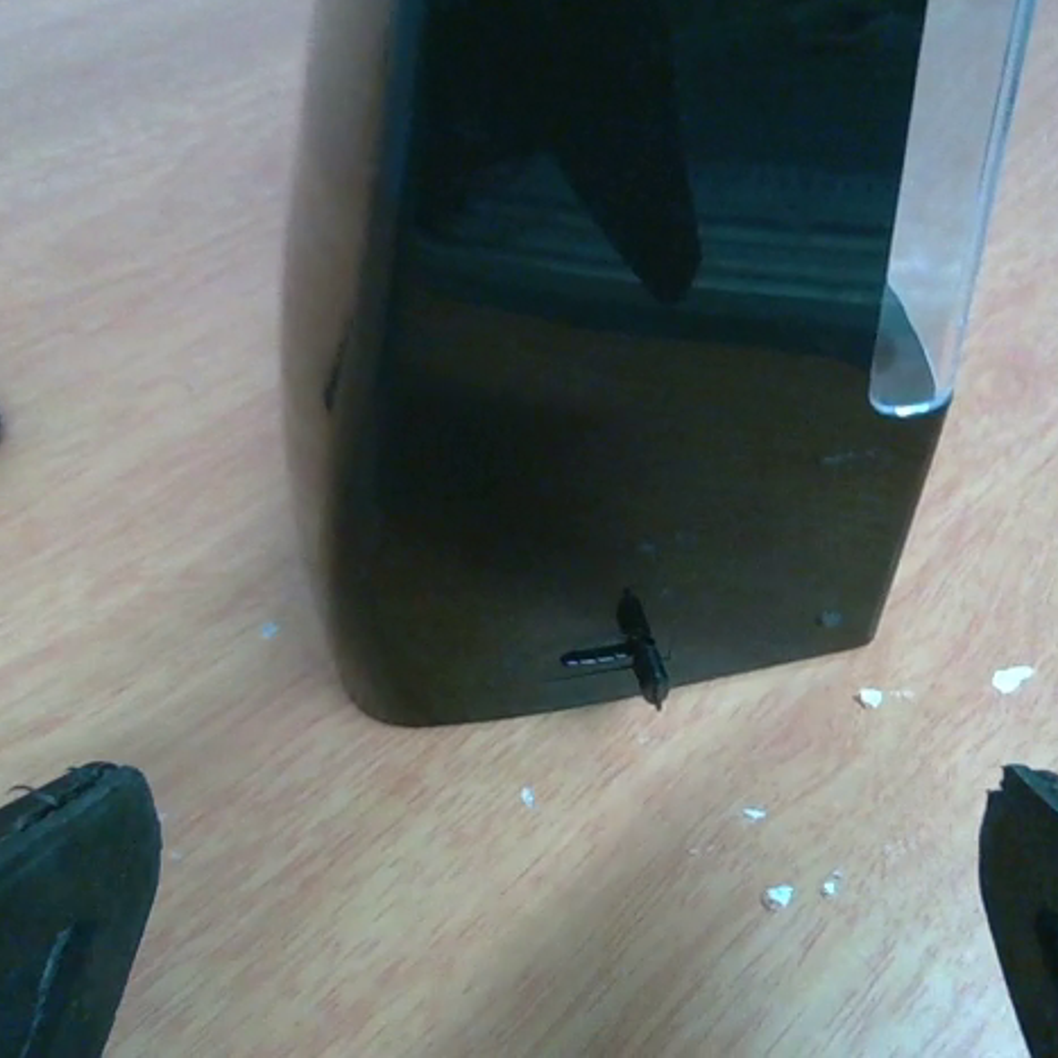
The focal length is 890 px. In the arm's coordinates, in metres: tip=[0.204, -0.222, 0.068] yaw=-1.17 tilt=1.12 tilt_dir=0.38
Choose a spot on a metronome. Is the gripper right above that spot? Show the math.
Metronome: at (612, 417)
Going straight down, the gripper lands at: (549, 948)
Error right in the image ≈ 0.005 m
Error up in the image ≈ 0.049 m
Image right, in the arm's axes = (cos(yaw), sin(yaw)) = (cos(-1.17), sin(-1.17)) = (0.390, -0.921)
Image up, in the arm's axes = (-sin(yaw), cos(yaw)) = (0.921, 0.390)
Move = error right · image right + error up · image up = 0.005 · (0.390, -0.921) + 0.049 · (0.921, 0.390) = (0.047, 0.015) m
Target = tip + move = (0.204, -0.222) + (0.047, 0.015) = (0.251, -0.207) m
Length of the move = √(0.047² + 0.015²) = 0.049 m
Lined up (within 0.02 m)? 0.049 ≥ 0.02, so no
